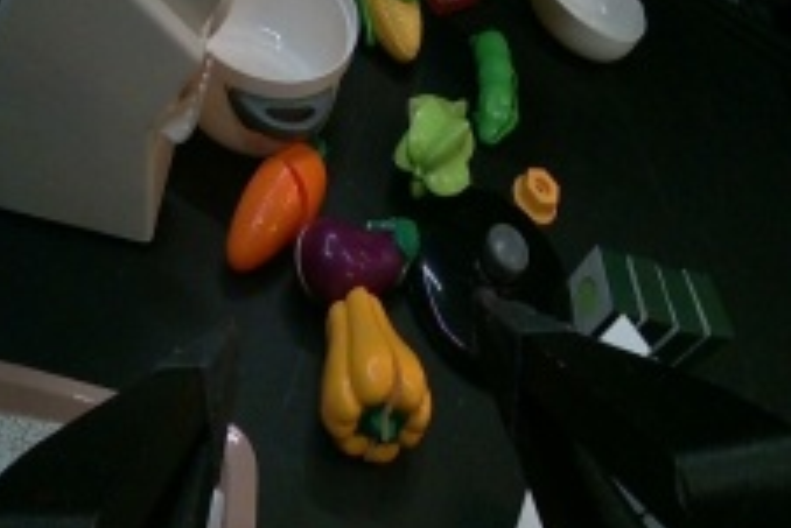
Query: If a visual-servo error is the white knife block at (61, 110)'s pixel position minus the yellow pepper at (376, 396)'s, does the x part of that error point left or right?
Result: Left.
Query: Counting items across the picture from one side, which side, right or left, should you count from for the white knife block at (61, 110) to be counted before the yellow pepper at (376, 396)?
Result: Left.
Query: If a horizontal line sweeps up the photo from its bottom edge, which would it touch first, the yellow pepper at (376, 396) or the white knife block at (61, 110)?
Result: The yellow pepper.
